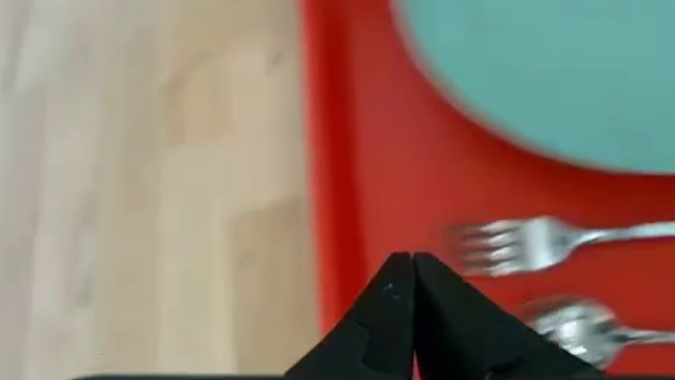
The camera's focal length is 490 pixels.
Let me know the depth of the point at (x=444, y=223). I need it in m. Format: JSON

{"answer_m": 0.248}

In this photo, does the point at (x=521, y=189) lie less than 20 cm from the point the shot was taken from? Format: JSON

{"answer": false}

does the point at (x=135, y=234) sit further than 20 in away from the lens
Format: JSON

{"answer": false}

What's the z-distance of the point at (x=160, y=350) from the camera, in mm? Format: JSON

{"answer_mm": 282}

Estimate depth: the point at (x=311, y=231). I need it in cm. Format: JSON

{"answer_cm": 27.1}

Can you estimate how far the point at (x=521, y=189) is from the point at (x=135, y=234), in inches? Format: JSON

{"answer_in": 9.2}

